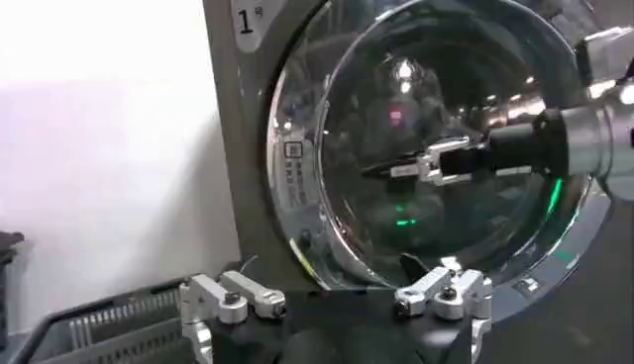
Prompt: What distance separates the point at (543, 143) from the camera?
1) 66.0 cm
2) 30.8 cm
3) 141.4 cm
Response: 2

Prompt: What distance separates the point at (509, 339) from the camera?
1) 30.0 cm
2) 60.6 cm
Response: 2

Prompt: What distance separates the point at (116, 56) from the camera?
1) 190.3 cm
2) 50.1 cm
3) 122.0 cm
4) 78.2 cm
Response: 3

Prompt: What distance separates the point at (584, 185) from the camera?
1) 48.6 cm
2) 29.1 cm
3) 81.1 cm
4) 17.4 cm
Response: 1

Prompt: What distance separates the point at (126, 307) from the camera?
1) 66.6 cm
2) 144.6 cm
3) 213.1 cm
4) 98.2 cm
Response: 4

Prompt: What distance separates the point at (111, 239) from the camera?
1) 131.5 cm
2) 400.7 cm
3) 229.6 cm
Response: 1

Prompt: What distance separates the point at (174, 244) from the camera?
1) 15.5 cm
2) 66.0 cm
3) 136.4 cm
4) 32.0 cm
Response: 3

